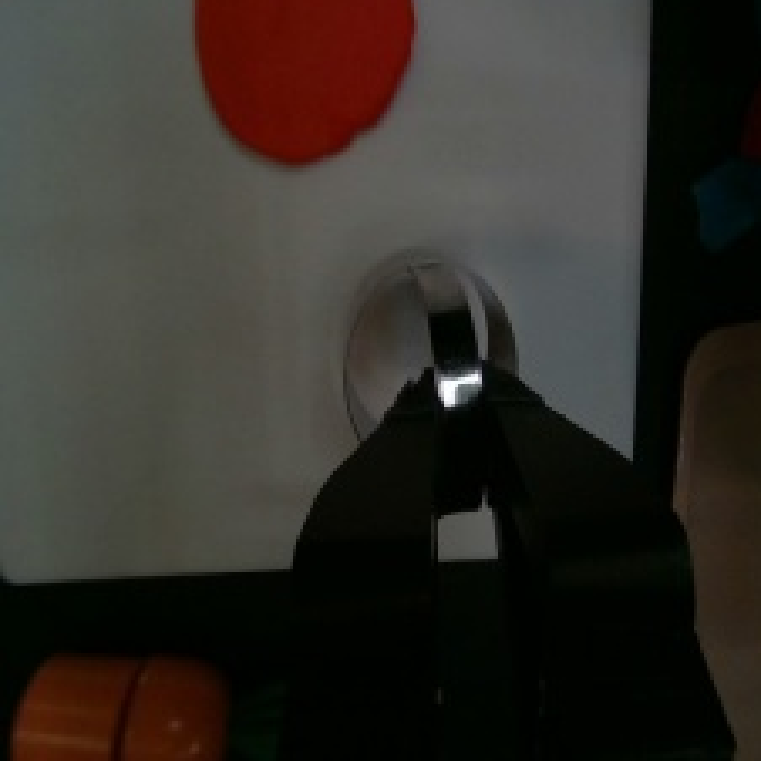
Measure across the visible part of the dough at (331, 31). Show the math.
True size ≈ 8.3 cm
Opposite edges: (196, 31), (412, 31)
Apparent size = 412 - 196 = 216 px
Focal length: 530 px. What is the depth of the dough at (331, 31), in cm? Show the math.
Depth = focal length × true size / apparent size = 530 × 8.3 / 216 = 20.4 cm
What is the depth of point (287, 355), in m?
0.222
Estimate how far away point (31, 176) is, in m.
0.206
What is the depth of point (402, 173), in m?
0.215
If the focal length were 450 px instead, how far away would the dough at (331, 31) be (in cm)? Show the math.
Depth = focal length × true size / apparent size = 450 × 8.3 / 216 = 17.3 cm
